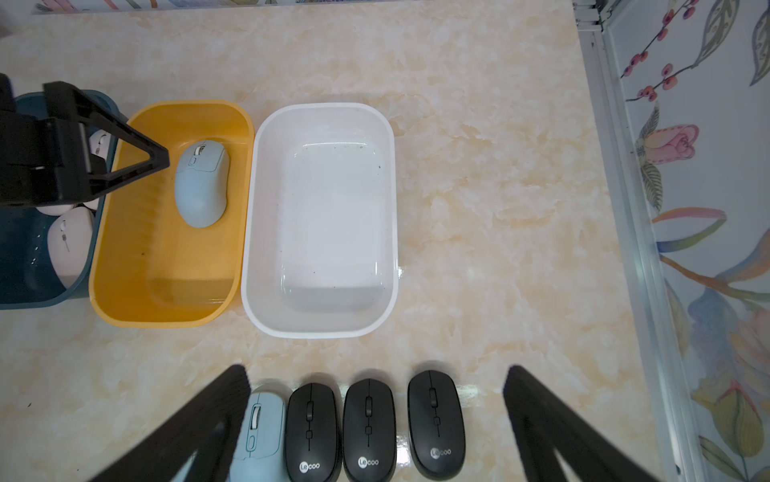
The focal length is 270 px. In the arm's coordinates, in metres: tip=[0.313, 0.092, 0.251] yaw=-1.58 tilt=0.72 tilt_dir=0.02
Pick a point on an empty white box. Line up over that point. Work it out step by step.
Empty white box: at (325, 109)
Going straight down, the gripper lands at: (383, 330)
Offset right in the image ≈ -0.068 m
Offset up in the image ≈ 0.239 m
Image right, in the arm's axes = (cos(yaw), sin(yaw)) = (cos(-1.58), sin(-1.58)) = (-0.009, -1.000)
Image up, in the arm's axes = (-sin(yaw), cos(yaw)) = (1.000, -0.009)
Move = offset right · image right + offset up · image up = -0.068 · (-0.009, -1.000) + 0.239 · (1.000, -0.009) = (0.240, 0.066) m
Target = tip + move = (0.313, 0.092) + (0.240, 0.066) = (0.553, 0.158) m
Distance to move = √(0.240² + 0.066²) = 0.249 m
Lined up to begin with (within 0.02 m)? 0.249 ≥ 0.02, so no
